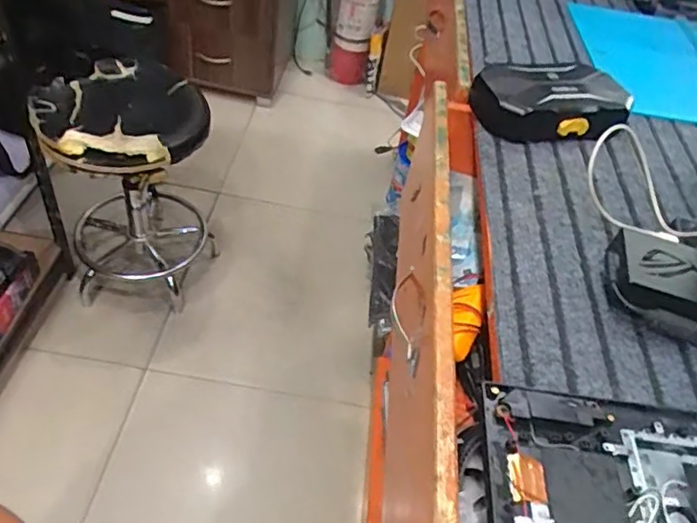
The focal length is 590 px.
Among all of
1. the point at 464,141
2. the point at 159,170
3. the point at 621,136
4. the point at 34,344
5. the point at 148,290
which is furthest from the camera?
the point at 148,290

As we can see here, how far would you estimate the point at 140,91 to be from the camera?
1.147 meters

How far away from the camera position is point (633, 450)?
0.410 meters

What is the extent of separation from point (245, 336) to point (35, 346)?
0.446 m

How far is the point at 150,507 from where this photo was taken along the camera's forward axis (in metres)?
1.138

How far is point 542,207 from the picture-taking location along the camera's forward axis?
2.010 feet

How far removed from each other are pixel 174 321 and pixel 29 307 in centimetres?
30.4

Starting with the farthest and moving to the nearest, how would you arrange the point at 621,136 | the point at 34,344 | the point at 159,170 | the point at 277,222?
the point at 277,222
the point at 34,344
the point at 159,170
the point at 621,136

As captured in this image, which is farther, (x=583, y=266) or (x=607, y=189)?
(x=607, y=189)

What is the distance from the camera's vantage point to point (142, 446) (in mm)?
1198

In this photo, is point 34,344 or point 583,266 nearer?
point 583,266

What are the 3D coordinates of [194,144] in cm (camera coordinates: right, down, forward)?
(-29.8, -22.8, 114.5)

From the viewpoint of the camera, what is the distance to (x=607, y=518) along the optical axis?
0.374 meters

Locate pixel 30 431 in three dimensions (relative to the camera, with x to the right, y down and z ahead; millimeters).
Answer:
(-627, 335, 1155)

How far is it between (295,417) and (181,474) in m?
0.259

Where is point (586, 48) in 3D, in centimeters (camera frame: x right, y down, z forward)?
(37.8, -33.8, 93.4)

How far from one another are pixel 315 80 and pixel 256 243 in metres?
1.007

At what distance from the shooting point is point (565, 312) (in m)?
0.511

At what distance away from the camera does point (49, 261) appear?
1362 mm

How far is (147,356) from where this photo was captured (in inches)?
51.64

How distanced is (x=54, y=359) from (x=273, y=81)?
49.43 inches

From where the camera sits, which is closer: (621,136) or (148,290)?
(621,136)

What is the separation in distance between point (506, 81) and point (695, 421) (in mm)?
421
